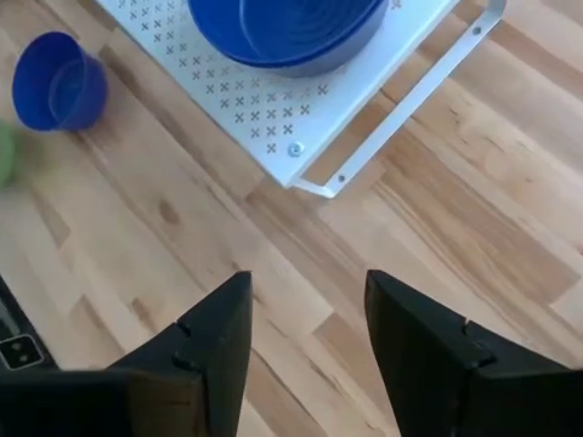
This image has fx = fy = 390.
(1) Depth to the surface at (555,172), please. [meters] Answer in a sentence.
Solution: The distance between the lens and the surface at (555,172) is 0.320 m.
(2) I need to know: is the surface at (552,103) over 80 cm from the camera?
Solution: no
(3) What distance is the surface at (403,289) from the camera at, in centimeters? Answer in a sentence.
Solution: In camera coordinates, the surface at (403,289) has a depth of 9.2 cm.
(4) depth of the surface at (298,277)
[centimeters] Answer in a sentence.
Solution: Seen from the camera, the surface at (298,277) lies at a depth of 38.7 cm.
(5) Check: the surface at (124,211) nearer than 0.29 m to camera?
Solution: no
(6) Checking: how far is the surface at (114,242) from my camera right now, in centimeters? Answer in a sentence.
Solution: The surface at (114,242) is at a depth of 46.3 cm.
